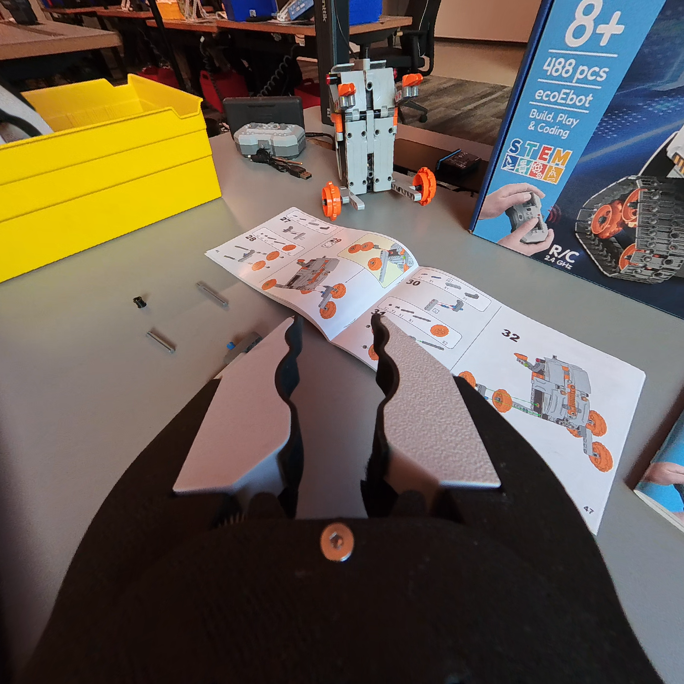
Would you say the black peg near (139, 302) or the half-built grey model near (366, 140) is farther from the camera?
the half-built grey model
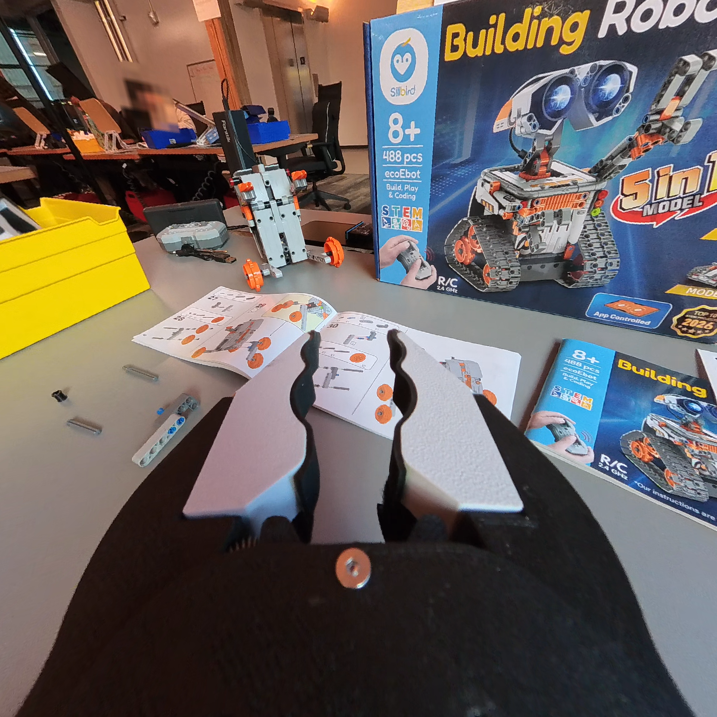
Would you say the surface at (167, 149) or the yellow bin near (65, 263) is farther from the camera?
the surface at (167, 149)
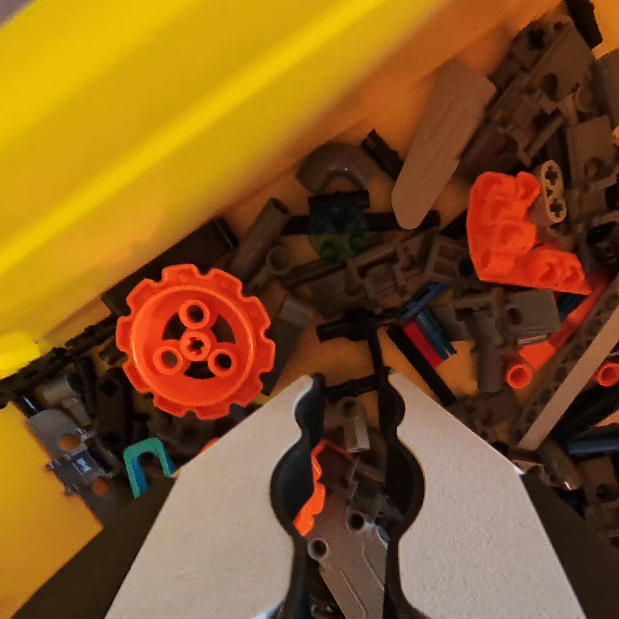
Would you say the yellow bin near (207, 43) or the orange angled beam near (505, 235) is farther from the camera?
the orange angled beam
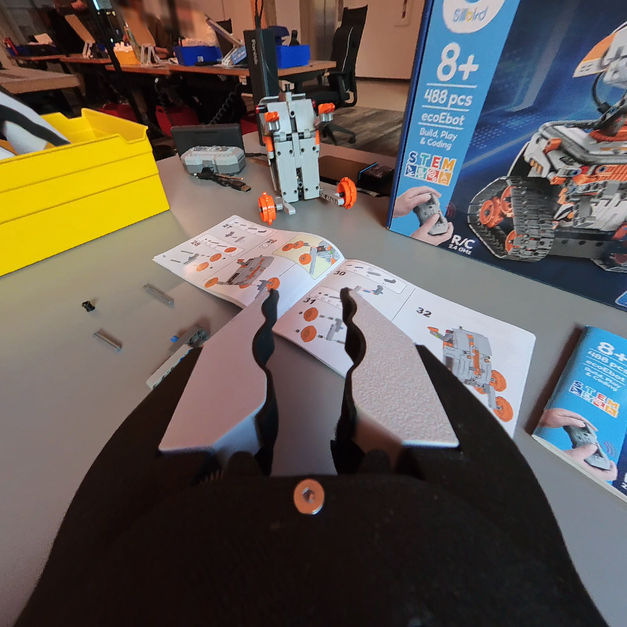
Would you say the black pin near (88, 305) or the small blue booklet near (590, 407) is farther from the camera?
the black pin
